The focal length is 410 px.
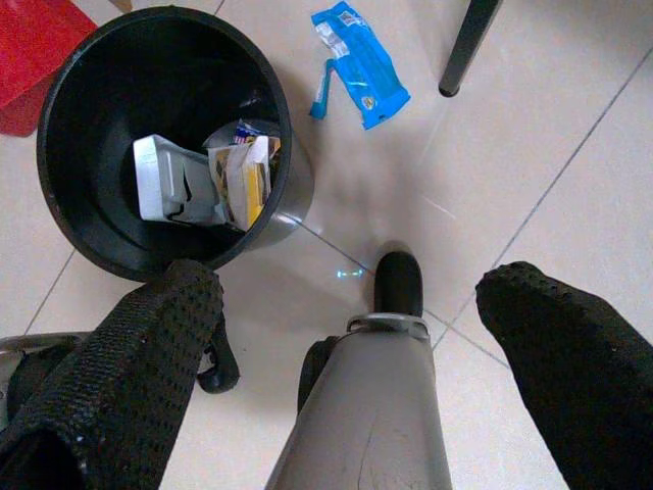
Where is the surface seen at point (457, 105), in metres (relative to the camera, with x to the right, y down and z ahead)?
(0.186, -0.192, 0.572)

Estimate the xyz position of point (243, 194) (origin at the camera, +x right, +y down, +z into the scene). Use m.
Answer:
(-0.093, -0.056, 0.469)

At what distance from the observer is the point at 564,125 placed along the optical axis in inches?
21.72

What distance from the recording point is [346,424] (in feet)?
0.503

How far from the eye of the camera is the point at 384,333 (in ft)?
0.873

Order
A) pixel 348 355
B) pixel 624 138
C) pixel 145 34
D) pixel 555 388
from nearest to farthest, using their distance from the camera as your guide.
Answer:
pixel 555 388
pixel 348 355
pixel 145 34
pixel 624 138

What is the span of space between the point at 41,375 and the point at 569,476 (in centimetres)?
36.6

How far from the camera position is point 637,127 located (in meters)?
0.538

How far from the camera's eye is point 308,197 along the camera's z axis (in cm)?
60.6

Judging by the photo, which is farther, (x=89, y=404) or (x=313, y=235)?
(x=313, y=235)

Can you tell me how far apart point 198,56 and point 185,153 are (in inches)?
5.53

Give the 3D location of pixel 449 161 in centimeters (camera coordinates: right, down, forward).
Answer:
(17.6, -11.5, 57.7)

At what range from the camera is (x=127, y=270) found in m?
0.399

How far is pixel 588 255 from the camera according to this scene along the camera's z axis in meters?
0.553

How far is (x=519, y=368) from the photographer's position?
9.0 centimetres

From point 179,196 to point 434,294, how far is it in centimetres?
37.3

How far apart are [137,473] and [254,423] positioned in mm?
627

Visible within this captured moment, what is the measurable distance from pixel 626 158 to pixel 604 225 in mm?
92

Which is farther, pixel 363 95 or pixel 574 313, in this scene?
pixel 363 95

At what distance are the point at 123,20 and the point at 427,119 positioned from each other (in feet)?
1.274

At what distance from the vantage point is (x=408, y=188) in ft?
1.929

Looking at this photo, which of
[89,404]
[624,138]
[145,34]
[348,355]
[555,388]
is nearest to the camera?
[89,404]

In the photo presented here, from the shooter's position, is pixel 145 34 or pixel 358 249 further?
pixel 358 249
